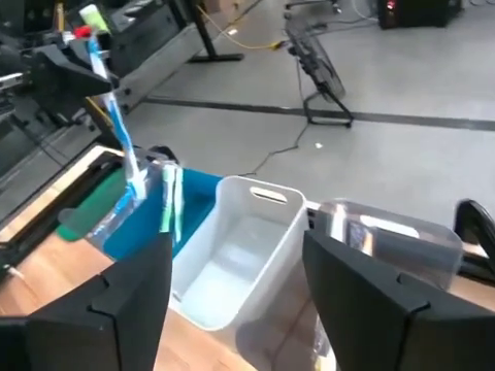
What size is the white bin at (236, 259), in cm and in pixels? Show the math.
Actual span ≈ 20.9 cm
Edge pixels: (197, 325), (279, 186)
Apparent span = √((279 - 197)² + (325 - 186)²) = 161 px
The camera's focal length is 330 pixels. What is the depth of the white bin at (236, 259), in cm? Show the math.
Distance from the camera = focal length · actual span / apparent span = 330 · 20.9 / 161 = 42.8 cm
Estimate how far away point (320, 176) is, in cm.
176.2
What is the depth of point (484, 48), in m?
1.985
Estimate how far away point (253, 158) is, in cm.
210.6
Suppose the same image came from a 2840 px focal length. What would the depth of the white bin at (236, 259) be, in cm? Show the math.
Distance from the camera = focal length · actual span / apparent span = 2840 · 20.9 / 161 = 368.7 cm
